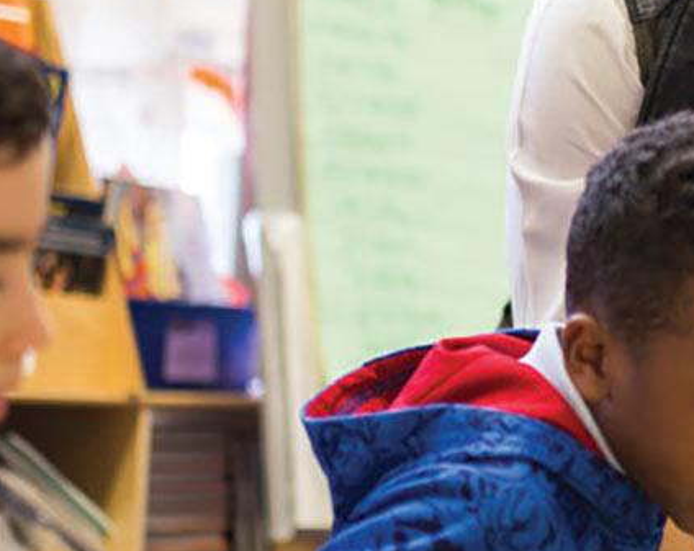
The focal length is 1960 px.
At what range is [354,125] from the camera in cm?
312

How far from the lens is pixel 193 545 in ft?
10.5

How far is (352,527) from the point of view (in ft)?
3.61

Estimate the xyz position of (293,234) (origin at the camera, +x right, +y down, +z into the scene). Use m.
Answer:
(-0.08, -0.06, 3.01)

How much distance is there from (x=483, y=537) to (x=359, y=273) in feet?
6.66

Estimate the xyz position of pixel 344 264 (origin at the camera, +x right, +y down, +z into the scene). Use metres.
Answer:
(0.00, -0.02, 3.07)

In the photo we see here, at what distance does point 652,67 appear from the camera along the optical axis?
59.3 inches

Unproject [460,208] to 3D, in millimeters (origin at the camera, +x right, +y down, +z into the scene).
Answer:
(190, -112, 3268)

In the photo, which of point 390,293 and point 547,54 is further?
point 390,293

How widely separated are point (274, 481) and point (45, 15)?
0.77m

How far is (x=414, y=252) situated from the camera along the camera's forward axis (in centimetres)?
317

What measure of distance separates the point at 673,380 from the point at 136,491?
6.18 ft

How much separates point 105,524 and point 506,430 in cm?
188

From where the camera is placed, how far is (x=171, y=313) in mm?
3108

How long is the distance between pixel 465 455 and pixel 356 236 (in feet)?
6.53

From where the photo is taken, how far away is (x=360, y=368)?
1.26m

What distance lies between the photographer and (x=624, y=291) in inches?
46.4

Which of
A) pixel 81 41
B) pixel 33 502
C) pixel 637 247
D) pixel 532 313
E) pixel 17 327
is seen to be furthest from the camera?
pixel 81 41

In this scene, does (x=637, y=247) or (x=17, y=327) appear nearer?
(x=17, y=327)

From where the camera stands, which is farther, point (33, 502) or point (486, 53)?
point (486, 53)

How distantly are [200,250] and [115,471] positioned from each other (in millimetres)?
427

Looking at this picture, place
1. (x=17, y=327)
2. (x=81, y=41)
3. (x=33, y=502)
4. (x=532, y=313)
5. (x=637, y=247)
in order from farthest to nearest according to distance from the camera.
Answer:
(x=81, y=41), (x=33, y=502), (x=532, y=313), (x=637, y=247), (x=17, y=327)

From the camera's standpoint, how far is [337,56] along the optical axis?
3.11 meters
